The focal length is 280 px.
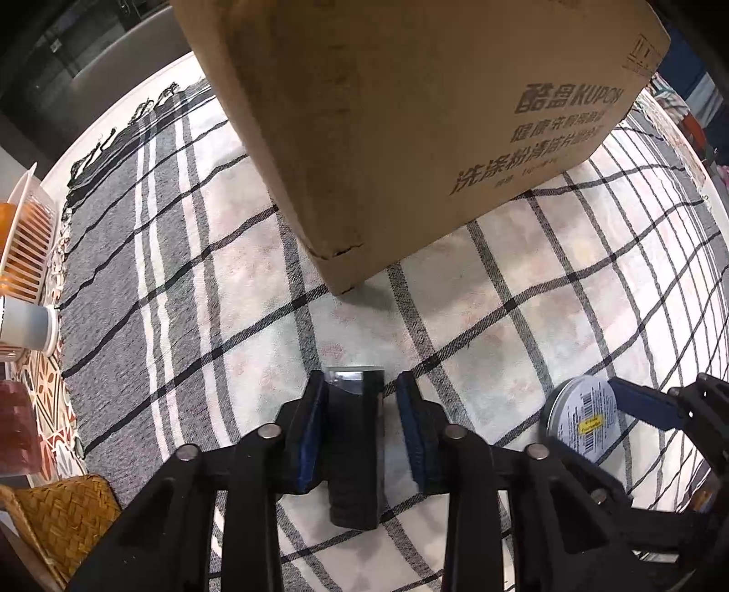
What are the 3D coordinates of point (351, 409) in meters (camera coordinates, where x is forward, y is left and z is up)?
(0.101, 0.004, -0.037)

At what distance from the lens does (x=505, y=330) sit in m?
0.129

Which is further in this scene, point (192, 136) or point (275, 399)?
point (192, 136)

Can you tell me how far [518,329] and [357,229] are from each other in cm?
10.2

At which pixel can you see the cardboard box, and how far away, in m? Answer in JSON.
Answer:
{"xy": [410, 114], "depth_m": 0.044}

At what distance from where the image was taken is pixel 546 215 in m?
0.143

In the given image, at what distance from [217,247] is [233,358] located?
6.5cm

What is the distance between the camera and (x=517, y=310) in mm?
131

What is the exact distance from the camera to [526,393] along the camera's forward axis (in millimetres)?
121

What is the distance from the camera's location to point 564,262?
136 mm

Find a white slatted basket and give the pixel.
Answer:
(25, 237)

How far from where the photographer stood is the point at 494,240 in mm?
139

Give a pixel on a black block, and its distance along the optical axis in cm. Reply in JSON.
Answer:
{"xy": [354, 451], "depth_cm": 9.5}

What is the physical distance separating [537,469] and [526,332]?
87 mm

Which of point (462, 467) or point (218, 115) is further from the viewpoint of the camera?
point (218, 115)

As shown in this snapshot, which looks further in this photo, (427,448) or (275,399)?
(275,399)

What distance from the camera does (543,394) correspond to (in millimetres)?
121

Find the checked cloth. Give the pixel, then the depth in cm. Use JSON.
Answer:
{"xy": [237, 283], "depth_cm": 13.8}

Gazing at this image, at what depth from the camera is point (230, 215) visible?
0.485 feet

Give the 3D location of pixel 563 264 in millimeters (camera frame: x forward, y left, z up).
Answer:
(135, -122, 27)

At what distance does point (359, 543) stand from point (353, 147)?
16.2 cm

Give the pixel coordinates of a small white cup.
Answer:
(28, 324)
